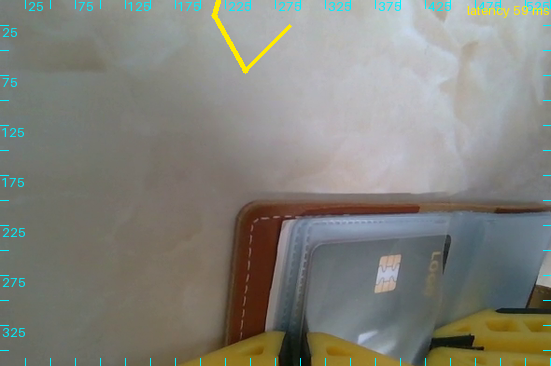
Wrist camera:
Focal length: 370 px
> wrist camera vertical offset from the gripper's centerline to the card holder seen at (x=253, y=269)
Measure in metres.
Up by 0.024 m
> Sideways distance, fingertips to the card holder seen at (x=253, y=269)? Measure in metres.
Left by 0.010 m
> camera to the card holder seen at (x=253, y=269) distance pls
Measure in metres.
0.083 m
